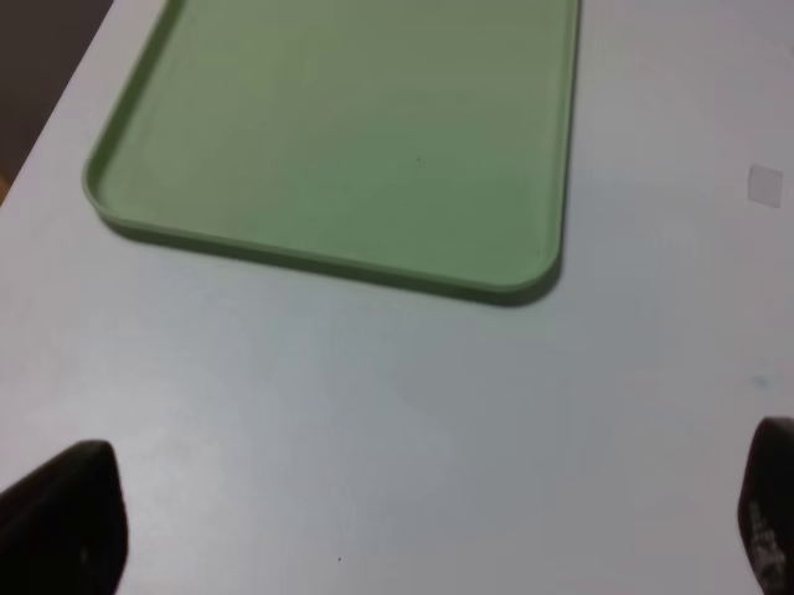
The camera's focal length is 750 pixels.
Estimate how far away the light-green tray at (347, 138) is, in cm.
40.8
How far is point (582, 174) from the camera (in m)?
0.416
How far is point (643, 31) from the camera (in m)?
0.473
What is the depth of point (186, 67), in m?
0.437
